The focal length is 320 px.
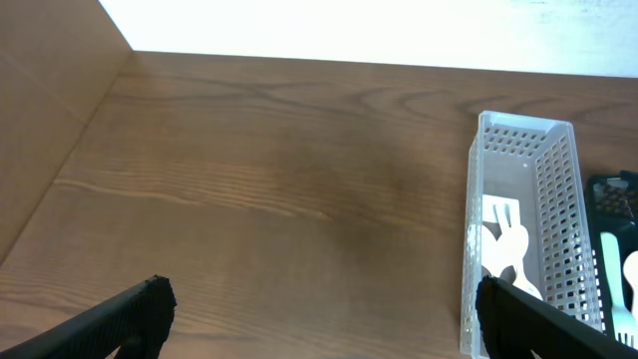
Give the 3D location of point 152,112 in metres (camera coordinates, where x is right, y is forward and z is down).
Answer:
(-0.338, 0.644, -0.136)

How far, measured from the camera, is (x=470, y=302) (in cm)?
40.8

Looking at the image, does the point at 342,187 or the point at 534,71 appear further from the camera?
the point at 534,71

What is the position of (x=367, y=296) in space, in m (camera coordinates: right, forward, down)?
(0.065, 0.451, 0.163)

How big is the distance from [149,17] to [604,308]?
889mm

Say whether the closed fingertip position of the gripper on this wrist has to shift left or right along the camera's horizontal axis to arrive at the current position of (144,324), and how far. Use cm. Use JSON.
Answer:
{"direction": "left", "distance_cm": 4.5}

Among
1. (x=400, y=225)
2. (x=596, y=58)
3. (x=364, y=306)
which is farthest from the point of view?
(x=596, y=58)

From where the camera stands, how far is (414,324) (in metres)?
0.430

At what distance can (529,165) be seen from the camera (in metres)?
0.523

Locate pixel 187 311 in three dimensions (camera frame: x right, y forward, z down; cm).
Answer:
(-18.9, 45.8, 18.7)

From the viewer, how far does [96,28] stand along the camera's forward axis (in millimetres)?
623

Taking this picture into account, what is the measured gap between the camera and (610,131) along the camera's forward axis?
55.0 cm

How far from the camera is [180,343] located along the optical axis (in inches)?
17.27

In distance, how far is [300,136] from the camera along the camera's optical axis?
58.9cm

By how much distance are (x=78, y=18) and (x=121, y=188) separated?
1.059ft

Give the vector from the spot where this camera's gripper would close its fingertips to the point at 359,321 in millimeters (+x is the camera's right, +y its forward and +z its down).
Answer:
(53, 341, 158)

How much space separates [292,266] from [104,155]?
1.385 ft

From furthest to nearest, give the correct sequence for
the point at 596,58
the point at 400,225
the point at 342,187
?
1. the point at 596,58
2. the point at 342,187
3. the point at 400,225

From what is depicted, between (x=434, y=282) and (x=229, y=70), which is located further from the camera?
(x=229, y=70)

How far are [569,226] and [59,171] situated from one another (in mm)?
822

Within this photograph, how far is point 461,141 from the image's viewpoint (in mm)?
561

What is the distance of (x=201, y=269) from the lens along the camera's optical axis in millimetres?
485

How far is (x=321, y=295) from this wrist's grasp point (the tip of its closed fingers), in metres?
0.383

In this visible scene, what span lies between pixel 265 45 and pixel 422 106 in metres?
0.340

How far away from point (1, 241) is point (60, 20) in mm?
378

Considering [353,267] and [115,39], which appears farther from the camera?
[115,39]

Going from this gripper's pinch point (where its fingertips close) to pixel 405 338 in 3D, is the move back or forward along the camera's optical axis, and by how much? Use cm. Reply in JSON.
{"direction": "forward", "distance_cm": 32.7}
